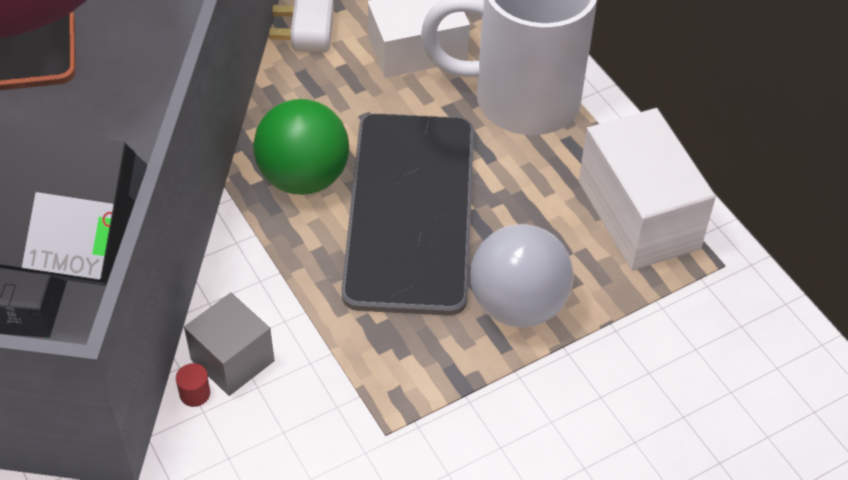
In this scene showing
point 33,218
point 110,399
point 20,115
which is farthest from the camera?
point 20,115

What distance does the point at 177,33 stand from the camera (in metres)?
0.91

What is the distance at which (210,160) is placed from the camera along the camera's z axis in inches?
30.99

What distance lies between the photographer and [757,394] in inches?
29.53

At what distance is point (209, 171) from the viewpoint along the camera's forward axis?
2.584 feet

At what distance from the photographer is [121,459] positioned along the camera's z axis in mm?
685

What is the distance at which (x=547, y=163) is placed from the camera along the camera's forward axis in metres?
0.85

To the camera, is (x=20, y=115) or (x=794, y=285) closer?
(x=794, y=285)

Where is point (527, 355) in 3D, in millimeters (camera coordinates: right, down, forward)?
(57, 64, 761)

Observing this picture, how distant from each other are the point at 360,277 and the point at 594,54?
0.85 m

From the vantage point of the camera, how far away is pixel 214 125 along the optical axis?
787 mm

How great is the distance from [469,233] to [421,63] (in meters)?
0.14

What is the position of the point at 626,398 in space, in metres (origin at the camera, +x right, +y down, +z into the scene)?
(0.110, 0.086, 0.747)

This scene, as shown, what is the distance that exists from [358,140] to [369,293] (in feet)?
0.38

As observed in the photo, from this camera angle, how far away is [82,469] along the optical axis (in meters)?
0.70

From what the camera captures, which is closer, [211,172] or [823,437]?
[823,437]

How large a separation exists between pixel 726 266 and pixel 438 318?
0.568 ft
